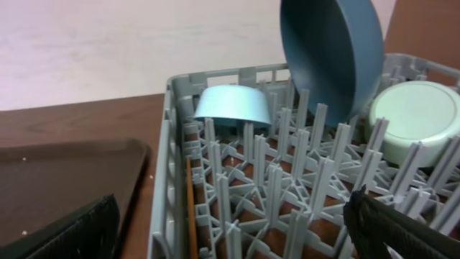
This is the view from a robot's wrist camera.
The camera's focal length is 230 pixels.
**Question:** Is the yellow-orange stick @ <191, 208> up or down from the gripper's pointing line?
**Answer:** Down.

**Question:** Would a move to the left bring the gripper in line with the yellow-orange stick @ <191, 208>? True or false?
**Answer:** True

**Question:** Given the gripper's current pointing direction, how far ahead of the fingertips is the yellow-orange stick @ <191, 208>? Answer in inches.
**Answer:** Approximately 5 in.

